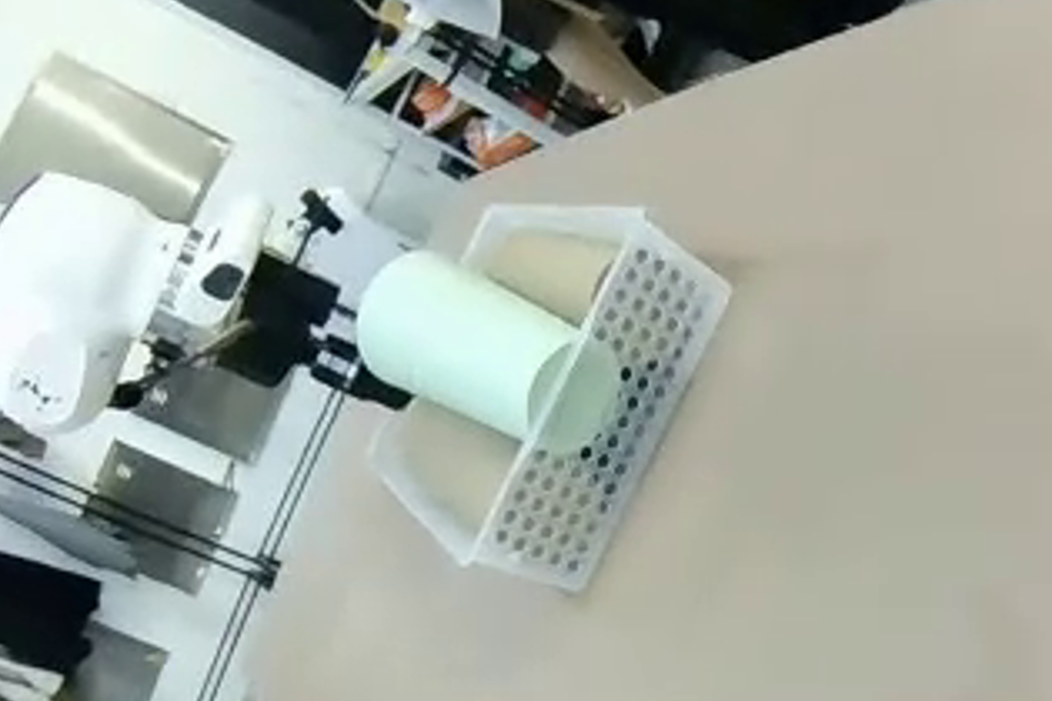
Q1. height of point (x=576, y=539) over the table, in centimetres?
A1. ~2.1 cm

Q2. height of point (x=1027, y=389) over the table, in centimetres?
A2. ~0.0 cm

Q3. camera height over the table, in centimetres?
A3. ~30.5 cm

